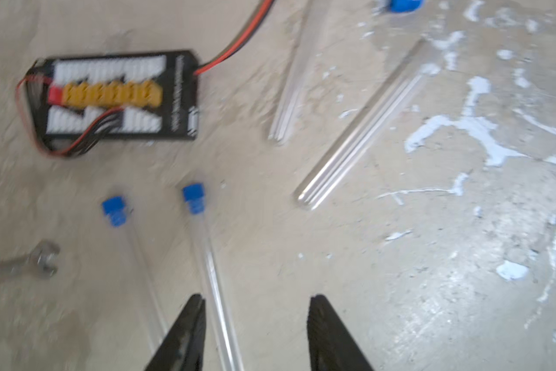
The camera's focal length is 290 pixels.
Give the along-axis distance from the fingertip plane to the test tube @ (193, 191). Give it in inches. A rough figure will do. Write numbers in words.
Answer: Five inches.
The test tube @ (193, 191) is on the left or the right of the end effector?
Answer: Left.
